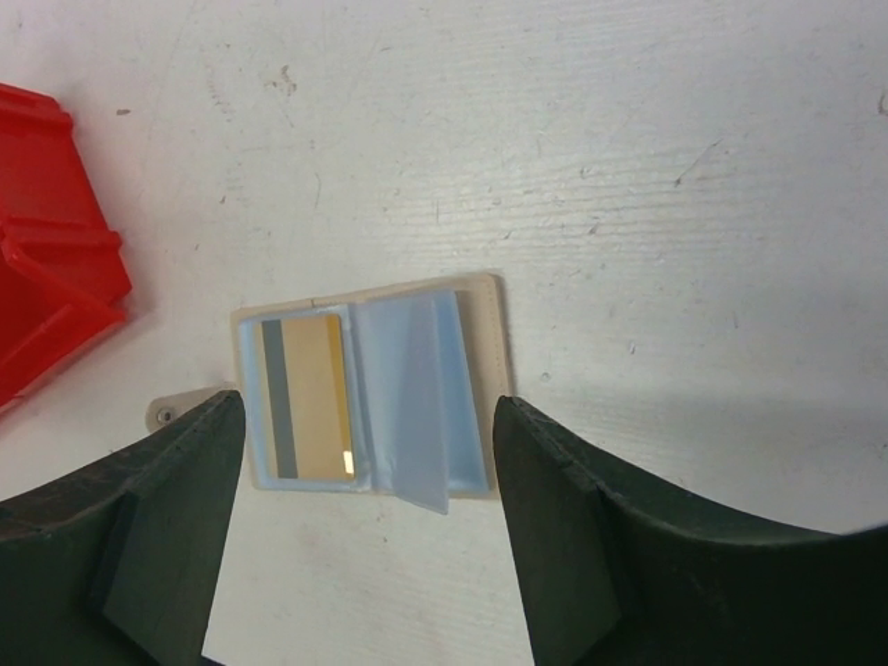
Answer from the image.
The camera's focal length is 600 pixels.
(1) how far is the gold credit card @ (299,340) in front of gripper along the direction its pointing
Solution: About 11.9 cm.
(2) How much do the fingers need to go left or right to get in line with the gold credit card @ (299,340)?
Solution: 3.9 cm to the left.
